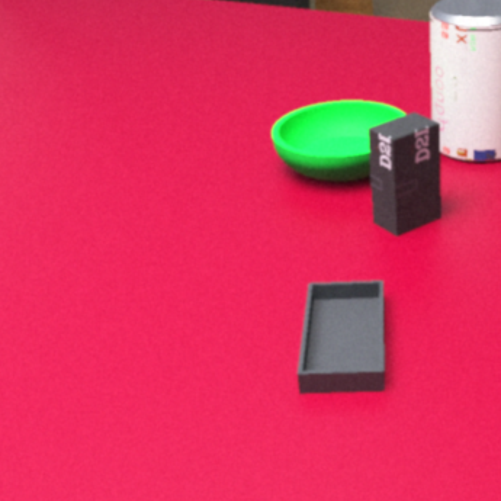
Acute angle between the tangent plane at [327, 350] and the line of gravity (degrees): 90
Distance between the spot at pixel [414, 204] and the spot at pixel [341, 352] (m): 0.142
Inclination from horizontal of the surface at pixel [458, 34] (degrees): 90
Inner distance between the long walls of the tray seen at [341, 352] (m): 0.039
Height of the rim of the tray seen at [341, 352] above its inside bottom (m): 0.010
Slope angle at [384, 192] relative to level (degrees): 90
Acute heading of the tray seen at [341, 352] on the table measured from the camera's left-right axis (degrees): 83
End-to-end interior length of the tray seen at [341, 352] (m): 0.080
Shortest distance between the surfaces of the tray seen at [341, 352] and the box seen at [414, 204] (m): 0.071
